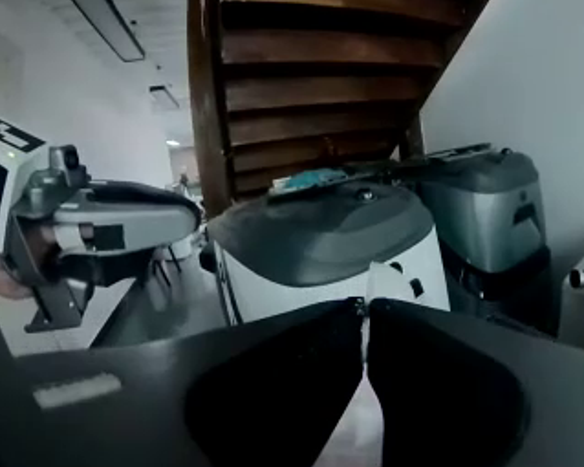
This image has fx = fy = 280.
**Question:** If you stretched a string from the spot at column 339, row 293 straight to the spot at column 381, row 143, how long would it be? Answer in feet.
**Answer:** 5.4 ft

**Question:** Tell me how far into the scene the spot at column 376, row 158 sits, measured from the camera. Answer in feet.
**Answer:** 6.3 ft

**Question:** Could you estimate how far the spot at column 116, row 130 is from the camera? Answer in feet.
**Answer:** 10.5 ft

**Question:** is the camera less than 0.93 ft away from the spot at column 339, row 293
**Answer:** no

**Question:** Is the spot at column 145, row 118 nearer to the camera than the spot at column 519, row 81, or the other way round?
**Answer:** the spot at column 519, row 81

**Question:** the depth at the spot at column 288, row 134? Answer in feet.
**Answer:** 5.1 ft

